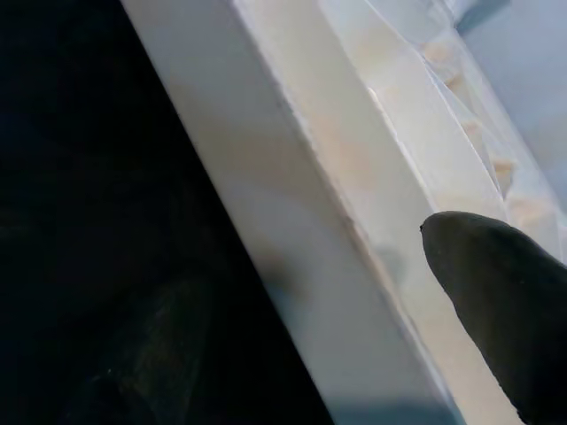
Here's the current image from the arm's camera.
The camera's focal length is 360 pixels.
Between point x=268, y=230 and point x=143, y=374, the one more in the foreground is point x=143, y=374.
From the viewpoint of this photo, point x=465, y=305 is eight centimetres away.
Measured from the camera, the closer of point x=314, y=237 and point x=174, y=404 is point x=174, y=404.
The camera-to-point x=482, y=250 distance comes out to seven centimetres.
